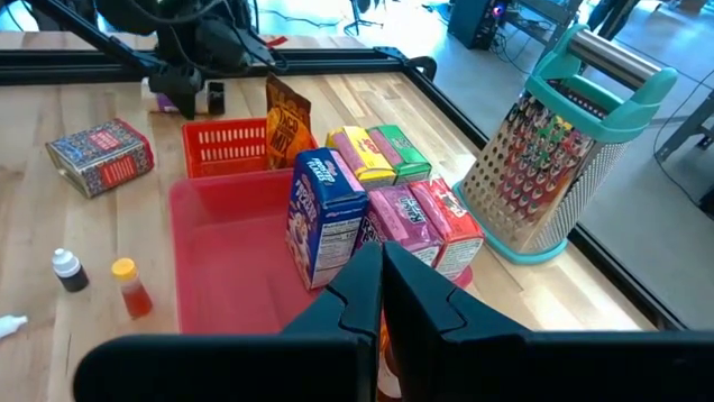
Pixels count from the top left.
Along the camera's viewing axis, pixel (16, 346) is 11.4 inches out.
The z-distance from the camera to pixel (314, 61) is 28.0 inches.
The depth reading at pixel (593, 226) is 72.8 inches.
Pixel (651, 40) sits 128.7 inches from the camera.
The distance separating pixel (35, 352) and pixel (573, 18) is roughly 133.8 inches.
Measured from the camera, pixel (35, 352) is 11.4 inches away.
